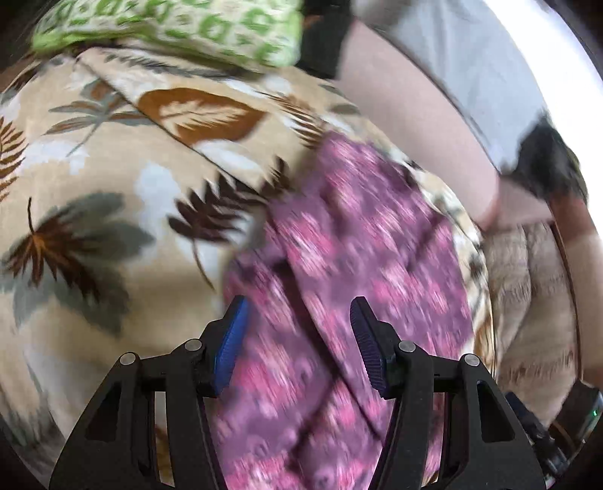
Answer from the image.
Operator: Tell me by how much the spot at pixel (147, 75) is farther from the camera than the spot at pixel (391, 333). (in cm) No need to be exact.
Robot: 10
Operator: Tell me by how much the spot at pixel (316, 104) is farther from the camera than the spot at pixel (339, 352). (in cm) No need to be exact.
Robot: 21
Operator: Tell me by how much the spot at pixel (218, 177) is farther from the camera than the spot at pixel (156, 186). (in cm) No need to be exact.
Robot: 4
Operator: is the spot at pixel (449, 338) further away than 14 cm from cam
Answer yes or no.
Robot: Yes.
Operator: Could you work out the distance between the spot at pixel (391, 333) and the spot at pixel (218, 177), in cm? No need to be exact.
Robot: 20
